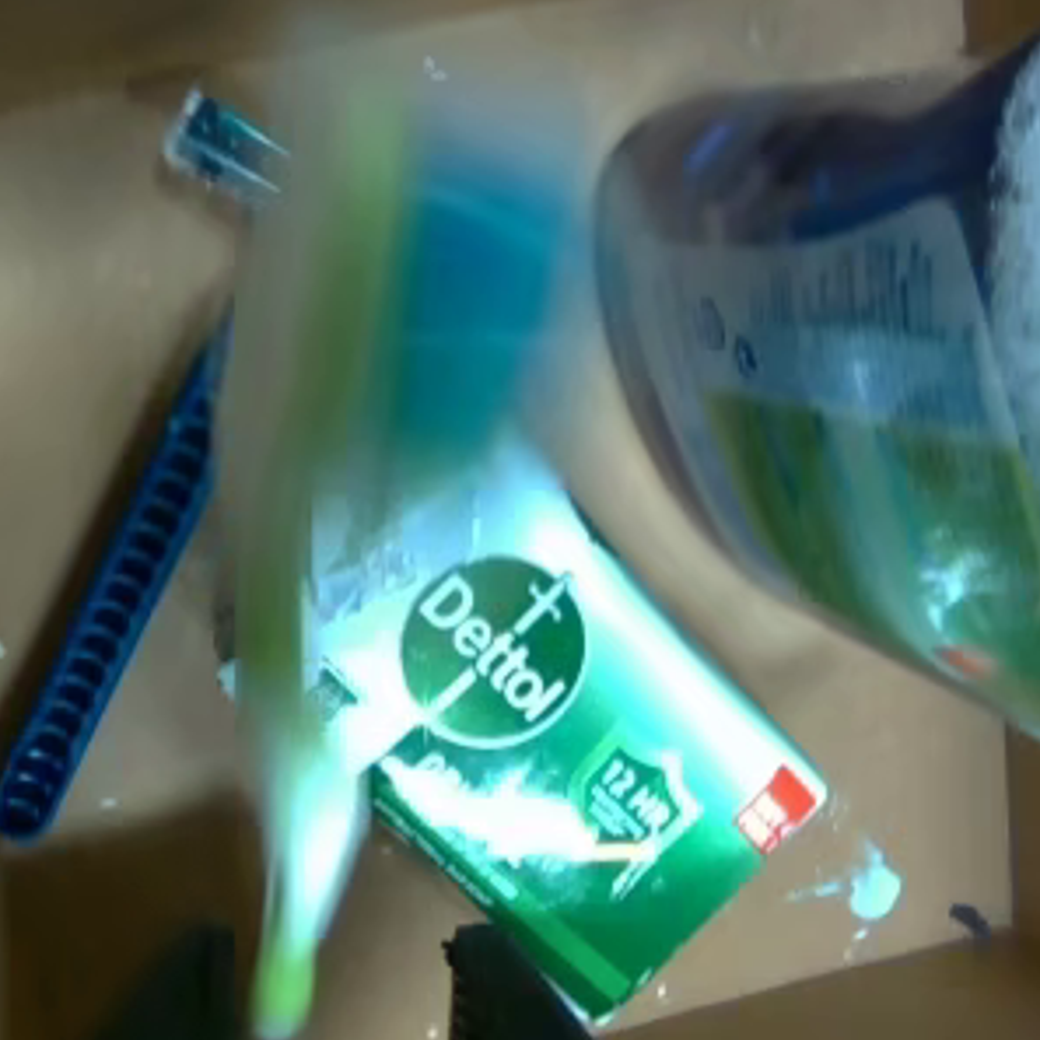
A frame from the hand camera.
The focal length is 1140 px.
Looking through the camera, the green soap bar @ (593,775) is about 17.0 centimetres away.
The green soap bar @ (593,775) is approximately 5.0 centimetres in width.
